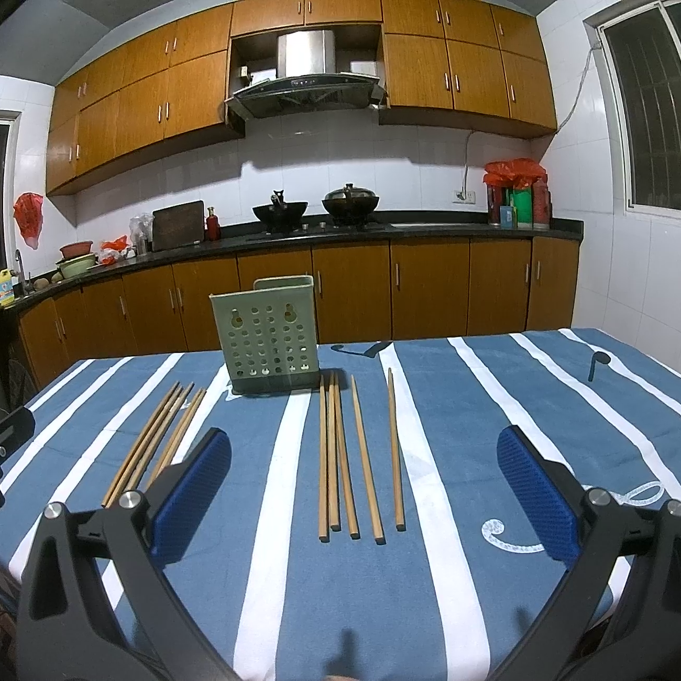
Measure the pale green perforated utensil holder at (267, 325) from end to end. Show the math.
Actual size ≈ 16.1 cm
Endpoints: (260, 278), (269, 392)
Size in the image = sqrt((269 - 260)^2 + (392 - 278)^2) = 114 px
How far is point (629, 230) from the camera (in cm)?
114.7
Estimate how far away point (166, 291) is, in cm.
150.4
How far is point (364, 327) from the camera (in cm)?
168.2
